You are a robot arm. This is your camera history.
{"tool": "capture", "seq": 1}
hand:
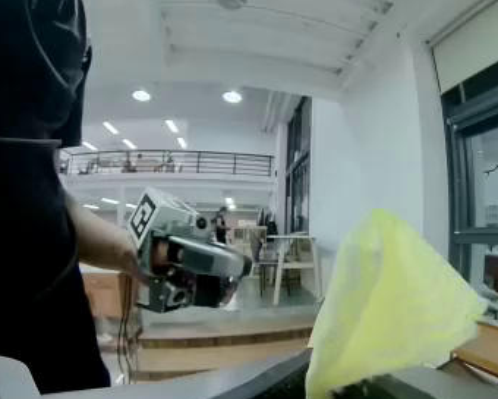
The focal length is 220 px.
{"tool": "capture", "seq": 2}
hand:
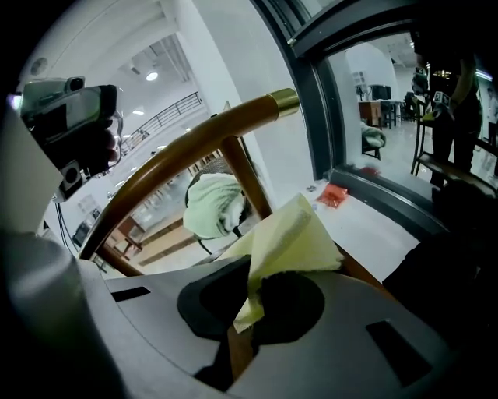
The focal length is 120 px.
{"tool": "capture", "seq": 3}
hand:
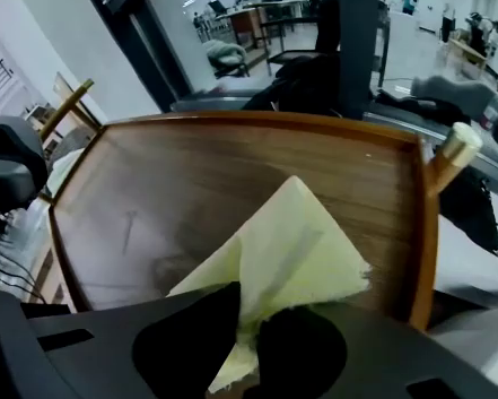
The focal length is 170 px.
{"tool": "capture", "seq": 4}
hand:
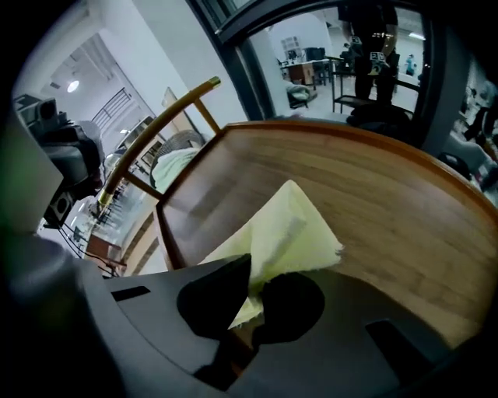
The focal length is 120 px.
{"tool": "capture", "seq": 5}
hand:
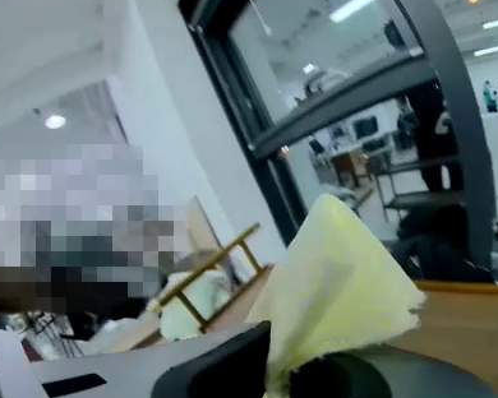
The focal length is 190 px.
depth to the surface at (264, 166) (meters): 1.1
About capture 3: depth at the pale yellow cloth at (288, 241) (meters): 0.1
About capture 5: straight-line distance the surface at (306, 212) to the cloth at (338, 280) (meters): 1.1
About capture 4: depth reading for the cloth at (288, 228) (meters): 0.1
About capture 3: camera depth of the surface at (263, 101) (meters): 0.4
